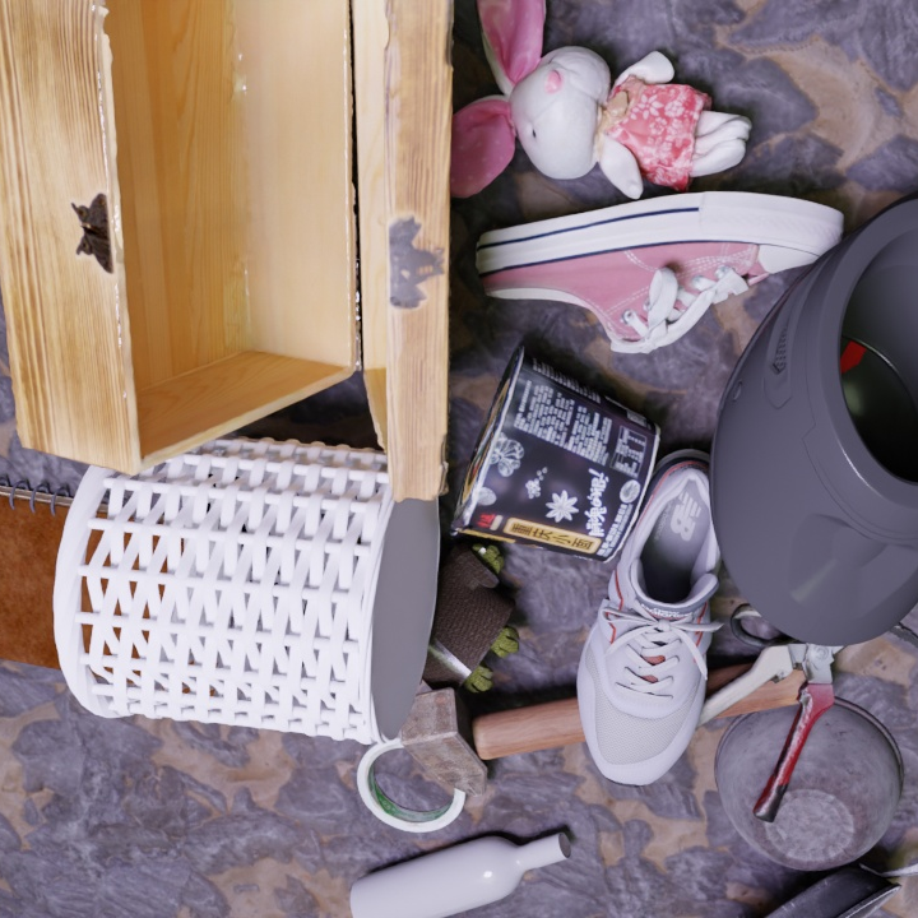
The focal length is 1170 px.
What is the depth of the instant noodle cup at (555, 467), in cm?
79.8
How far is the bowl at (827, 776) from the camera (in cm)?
88.9
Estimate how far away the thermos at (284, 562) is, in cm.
90.9
